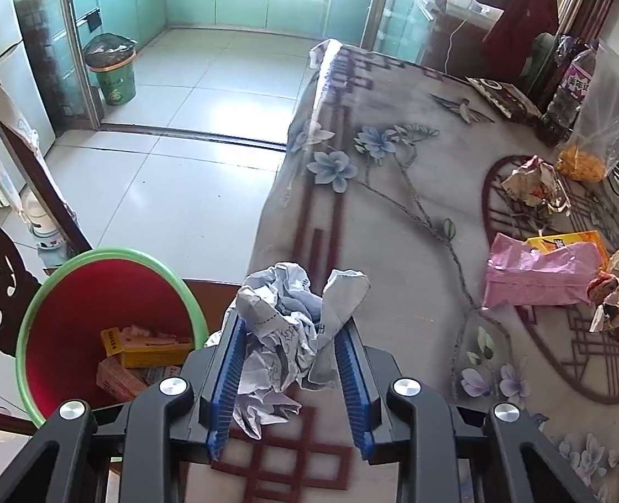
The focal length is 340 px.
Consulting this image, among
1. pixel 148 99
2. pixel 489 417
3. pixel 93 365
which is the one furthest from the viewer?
pixel 148 99

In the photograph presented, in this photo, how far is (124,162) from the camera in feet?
4.302

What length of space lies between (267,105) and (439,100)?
4.291 ft

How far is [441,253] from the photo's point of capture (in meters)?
0.341

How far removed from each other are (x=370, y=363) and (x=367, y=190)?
0.988 ft

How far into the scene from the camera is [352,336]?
0.341 ft

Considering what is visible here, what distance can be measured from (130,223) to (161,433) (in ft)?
4.186

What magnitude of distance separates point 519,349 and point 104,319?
54.3 cm

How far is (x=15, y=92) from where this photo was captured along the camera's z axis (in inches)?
36.04

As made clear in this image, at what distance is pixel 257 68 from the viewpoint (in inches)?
73.87

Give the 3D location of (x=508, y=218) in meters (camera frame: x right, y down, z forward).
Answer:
(0.264, -0.041, 0.394)

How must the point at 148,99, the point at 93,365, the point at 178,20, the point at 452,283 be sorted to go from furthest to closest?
the point at 178,20 → the point at 148,99 → the point at 93,365 → the point at 452,283

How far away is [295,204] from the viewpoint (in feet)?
1.133

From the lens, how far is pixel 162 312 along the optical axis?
1.444 ft

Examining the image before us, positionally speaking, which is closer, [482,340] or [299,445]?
[299,445]

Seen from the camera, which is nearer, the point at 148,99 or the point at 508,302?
the point at 508,302

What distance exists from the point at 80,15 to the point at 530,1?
6.578 feet

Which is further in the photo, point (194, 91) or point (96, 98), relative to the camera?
point (194, 91)

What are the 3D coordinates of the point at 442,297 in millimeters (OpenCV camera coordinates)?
(130, 46, 313)

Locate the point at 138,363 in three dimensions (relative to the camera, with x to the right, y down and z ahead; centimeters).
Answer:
(-25.9, 17.5, 45.4)

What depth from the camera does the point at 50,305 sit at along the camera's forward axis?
0.334 metres

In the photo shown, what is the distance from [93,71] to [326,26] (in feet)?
5.382

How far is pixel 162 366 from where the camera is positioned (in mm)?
472
